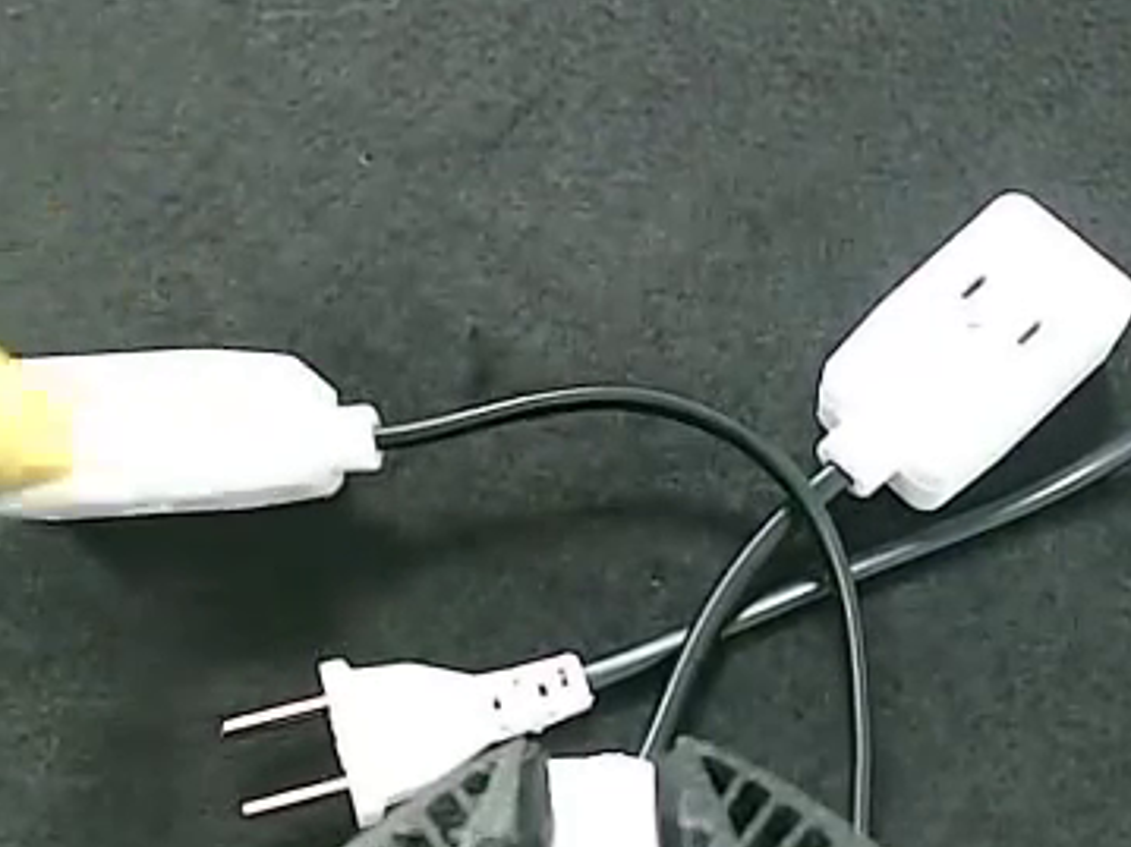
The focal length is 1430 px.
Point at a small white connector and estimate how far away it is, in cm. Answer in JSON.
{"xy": [177, 429], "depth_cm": 19.5}
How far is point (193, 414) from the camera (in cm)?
19.7
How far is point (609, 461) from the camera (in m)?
0.236
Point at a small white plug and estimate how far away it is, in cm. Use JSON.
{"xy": [407, 725], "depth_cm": 20.5}
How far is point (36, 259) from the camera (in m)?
0.241
